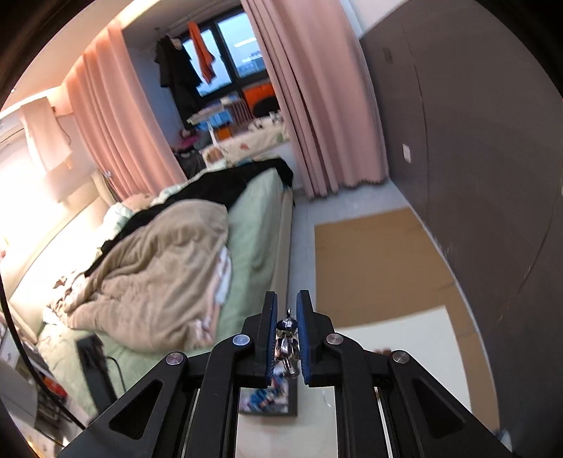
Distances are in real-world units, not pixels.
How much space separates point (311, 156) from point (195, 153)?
3.532ft

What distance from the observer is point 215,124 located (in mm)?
2046

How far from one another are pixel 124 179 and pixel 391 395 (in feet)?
8.050

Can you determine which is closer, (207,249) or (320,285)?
(207,249)

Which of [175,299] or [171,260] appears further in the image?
[171,260]

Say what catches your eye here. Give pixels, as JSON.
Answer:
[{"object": "silver pendant", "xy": [287, 335]}]

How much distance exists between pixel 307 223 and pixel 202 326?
115.8cm

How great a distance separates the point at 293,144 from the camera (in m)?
1.419

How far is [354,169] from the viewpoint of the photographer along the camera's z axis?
1548 mm

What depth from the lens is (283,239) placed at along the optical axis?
3.599ft

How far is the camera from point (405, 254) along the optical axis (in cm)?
100.0

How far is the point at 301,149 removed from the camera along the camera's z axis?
1452mm

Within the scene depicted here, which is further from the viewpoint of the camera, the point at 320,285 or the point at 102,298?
the point at 320,285

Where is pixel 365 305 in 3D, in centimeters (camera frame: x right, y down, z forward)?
(35.6, 27.5, 87.8)

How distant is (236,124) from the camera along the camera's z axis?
2070 mm

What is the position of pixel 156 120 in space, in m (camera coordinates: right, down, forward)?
(-1.109, -1.051, 1.412)

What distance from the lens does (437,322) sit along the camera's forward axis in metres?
0.310

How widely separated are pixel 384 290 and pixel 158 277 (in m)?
0.909
